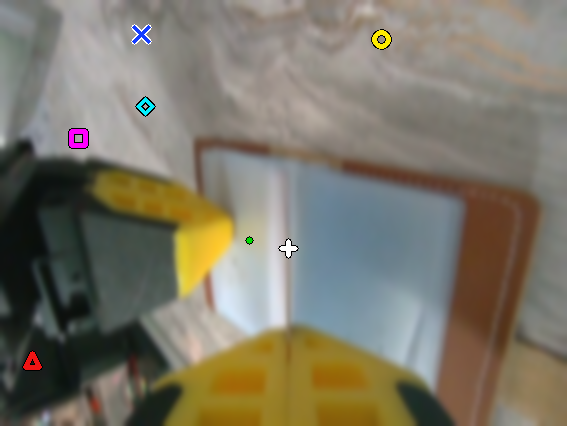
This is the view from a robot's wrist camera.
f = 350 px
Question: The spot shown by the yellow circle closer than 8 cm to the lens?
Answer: Nope.

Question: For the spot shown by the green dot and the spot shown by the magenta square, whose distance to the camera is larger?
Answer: The spot shown by the magenta square.

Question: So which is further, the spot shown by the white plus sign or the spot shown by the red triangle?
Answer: The spot shown by the red triangle.

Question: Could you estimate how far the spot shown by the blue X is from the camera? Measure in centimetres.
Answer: 22 cm.

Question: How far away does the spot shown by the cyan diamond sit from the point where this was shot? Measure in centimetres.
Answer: 24 cm.

